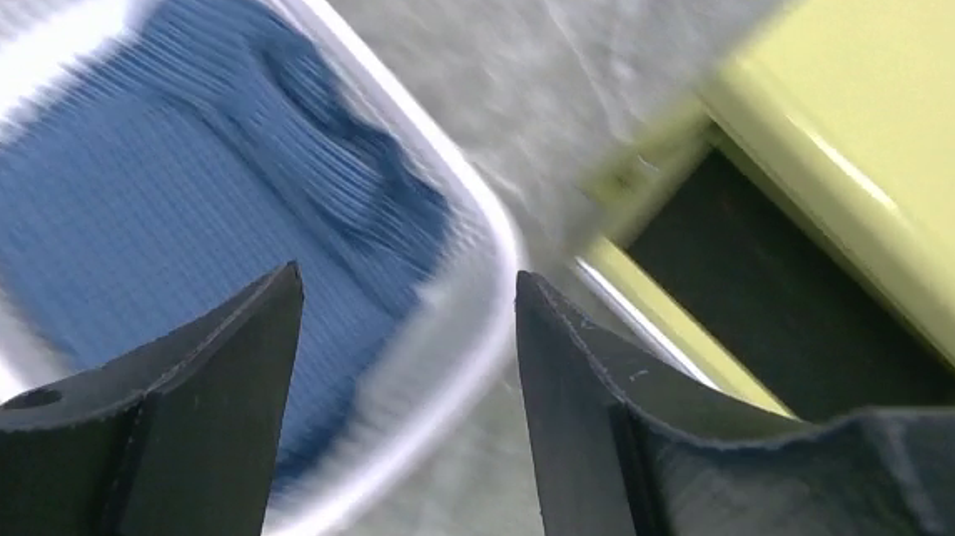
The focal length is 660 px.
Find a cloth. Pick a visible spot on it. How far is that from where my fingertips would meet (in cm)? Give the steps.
Where the fingertips would meet: pixel (407, 284), depth ≈ 14.9 cm
Cloth: pixel (204, 161), depth ≈ 36.7 cm
Ahead = object depth − fingertip depth = 36.7 − 14.9 = 21.8 cm
Right of the fingertips ≈ -12.3 cm
Down from the fingertips ≈ -4.3 cm
Distance = √(ahead² + right² + down²) = √(21.8² + (-12.3)² + (-4.3)²) = 25.4 cm
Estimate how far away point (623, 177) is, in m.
0.395
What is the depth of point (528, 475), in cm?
40.5
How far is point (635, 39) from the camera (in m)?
0.521
